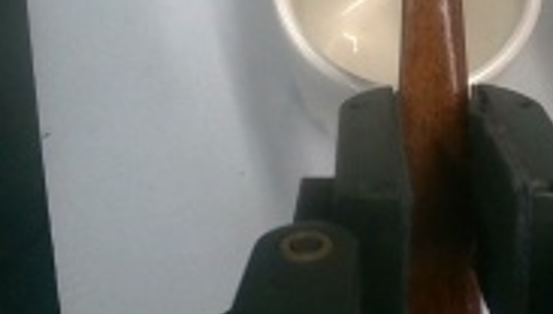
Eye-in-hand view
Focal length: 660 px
As far as I can tell, the spoon at (x=433, y=16) is 9.2 cm from the camera.
Relative to the camera, the surface at (x=418, y=22) sits at a depth of 9.3 cm.
The range from the camera to the surface at (x=13, y=92) is 30.7 cm.
Of the surface at (x=49, y=25) and the surface at (x=261, y=303), nearest the camera position is the surface at (x=261, y=303).
